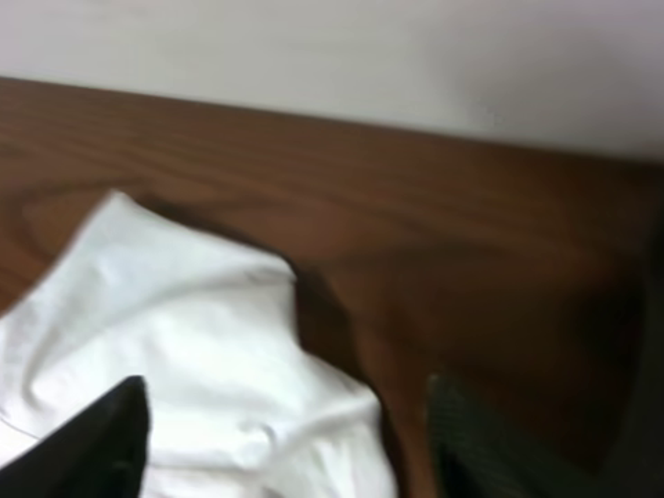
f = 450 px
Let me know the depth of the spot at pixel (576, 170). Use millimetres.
245 millimetres
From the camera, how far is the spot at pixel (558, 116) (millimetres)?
235 millimetres
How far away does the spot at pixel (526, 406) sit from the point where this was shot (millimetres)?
197 millimetres
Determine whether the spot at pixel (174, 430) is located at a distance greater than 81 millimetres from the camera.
Yes
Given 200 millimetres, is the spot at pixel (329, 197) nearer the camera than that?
No
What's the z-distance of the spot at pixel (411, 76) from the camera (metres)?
0.235 metres
